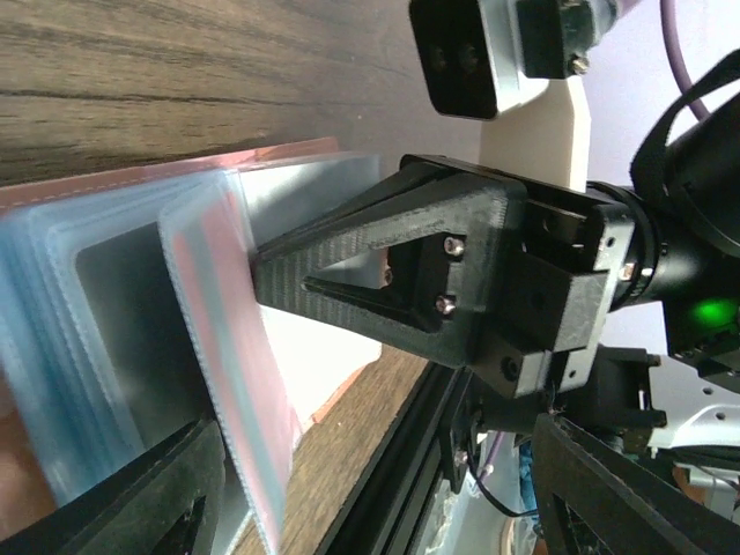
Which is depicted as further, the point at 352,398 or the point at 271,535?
the point at 352,398

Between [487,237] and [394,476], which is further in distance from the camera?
[394,476]

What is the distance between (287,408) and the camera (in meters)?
0.154

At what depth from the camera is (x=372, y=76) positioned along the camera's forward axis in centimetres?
24.3

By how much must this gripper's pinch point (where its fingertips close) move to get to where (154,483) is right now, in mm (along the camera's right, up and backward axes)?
(-33, 5, 28)

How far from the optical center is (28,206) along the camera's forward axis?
0.087 meters

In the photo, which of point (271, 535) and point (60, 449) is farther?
point (271, 535)

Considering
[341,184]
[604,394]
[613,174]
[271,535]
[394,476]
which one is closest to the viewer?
[271,535]

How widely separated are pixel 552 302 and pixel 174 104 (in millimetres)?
123

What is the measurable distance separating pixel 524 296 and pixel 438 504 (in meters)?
0.252

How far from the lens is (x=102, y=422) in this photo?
3.57 inches

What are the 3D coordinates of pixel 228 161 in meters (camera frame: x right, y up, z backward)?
(-0.046, 0.038, -0.142)

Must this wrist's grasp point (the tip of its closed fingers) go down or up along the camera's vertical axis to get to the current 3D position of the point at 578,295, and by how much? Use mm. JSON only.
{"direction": "up", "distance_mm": 31}

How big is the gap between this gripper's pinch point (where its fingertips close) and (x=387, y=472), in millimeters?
192

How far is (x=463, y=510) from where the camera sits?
0.402 metres

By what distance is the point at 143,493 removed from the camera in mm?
64

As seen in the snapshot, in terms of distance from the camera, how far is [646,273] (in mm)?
180

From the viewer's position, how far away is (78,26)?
3.88 inches

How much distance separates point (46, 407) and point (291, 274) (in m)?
0.068

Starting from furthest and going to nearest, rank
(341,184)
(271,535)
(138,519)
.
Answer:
1. (341,184)
2. (271,535)
3. (138,519)

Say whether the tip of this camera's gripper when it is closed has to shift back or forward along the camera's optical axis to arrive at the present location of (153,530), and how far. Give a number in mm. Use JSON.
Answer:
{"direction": "back", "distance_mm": 28}

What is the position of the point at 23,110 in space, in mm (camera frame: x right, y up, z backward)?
(-70, 34, -89)

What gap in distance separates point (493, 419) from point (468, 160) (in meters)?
0.250

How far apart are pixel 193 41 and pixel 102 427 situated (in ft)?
0.346

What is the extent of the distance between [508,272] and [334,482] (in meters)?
0.125

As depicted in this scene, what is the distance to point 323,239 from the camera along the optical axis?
0.439 feet

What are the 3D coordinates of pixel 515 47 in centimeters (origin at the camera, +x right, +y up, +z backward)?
(4.3, 7.1, -13.7)
